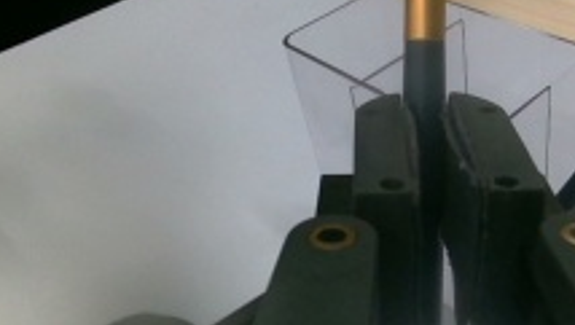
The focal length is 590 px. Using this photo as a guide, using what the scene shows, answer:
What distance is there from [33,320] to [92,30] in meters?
0.300

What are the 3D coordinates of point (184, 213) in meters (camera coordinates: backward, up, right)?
(-0.317, -0.026, -0.052)

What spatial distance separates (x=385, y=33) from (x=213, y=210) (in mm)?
131

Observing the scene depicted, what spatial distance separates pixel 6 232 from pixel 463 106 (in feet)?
1.005

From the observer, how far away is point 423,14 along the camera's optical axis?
3.51 inches

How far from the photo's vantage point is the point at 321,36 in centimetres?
23.2

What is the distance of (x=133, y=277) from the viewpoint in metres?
0.292

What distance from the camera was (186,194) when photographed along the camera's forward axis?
1.075ft

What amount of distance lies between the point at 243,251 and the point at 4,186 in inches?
6.70

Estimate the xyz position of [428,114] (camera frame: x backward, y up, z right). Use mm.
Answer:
(-91, 8, 23)

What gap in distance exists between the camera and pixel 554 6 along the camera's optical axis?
41.9 cm

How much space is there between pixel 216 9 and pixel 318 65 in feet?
1.025

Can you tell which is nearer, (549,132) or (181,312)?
(549,132)

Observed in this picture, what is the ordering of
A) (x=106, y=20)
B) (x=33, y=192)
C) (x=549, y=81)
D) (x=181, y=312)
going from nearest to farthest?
(x=549, y=81)
(x=181, y=312)
(x=33, y=192)
(x=106, y=20)

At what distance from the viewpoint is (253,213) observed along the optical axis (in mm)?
305

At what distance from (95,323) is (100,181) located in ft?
0.332

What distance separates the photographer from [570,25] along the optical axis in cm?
39.6

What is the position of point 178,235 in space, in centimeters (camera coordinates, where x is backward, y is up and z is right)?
(-30.6, -3.5, -5.2)

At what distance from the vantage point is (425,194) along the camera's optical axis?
9.2 cm

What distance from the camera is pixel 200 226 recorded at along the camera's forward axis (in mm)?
306

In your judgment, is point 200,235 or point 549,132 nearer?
point 549,132

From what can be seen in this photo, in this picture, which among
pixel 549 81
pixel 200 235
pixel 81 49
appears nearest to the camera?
pixel 549 81

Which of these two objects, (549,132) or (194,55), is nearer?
(549,132)
